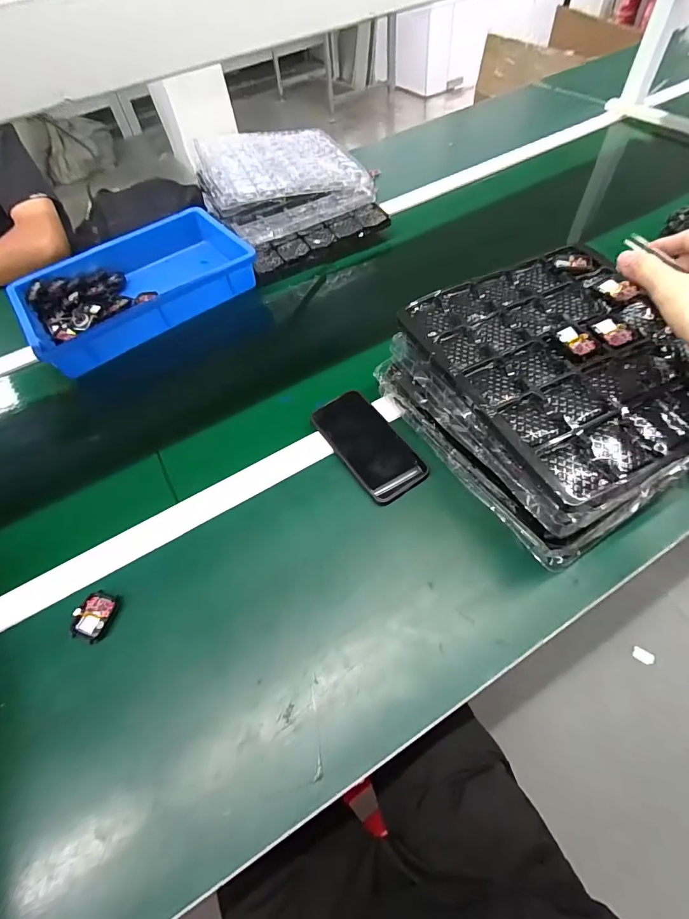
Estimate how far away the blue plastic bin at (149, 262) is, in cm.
72.1
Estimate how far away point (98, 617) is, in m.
0.425
